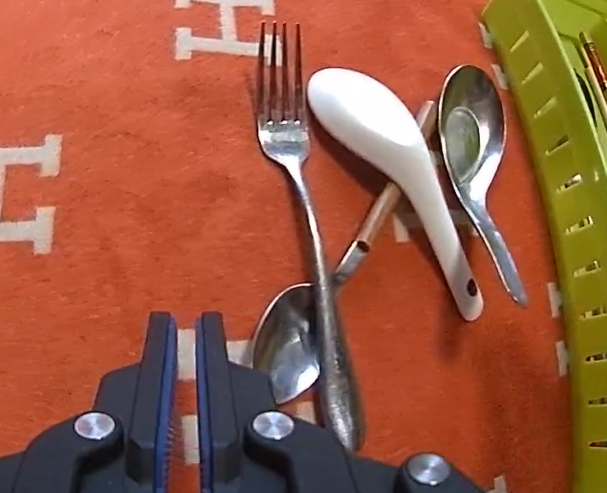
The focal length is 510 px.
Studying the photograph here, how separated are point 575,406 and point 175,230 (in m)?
0.20

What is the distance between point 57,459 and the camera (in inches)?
2.66

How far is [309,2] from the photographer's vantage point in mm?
221

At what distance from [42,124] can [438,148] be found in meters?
0.17

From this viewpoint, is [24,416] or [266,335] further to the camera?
[266,335]

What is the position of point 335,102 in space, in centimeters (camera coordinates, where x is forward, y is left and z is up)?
(19.4, -1.4, 5.6)

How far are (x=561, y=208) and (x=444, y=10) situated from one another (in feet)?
0.41

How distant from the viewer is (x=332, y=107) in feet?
0.64

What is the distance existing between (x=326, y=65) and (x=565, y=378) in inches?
7.38

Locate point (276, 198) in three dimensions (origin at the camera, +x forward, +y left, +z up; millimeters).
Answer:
(186, 10, 18)

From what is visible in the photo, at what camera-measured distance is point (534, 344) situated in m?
0.21

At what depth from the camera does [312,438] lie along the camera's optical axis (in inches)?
3.18

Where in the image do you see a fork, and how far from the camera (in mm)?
(290,142), 193 mm

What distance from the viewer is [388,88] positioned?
0.22 metres

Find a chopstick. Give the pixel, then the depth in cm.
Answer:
(377, 219), 19.0 cm

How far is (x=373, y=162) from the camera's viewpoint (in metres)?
0.19

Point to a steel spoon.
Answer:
(286, 344)

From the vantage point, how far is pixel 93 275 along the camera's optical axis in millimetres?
155

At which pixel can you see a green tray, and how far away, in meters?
(544, 166), 0.238 meters

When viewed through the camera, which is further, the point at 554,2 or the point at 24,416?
the point at 554,2

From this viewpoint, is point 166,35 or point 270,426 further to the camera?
point 166,35

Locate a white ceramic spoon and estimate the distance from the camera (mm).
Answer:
(393,166), 187 mm
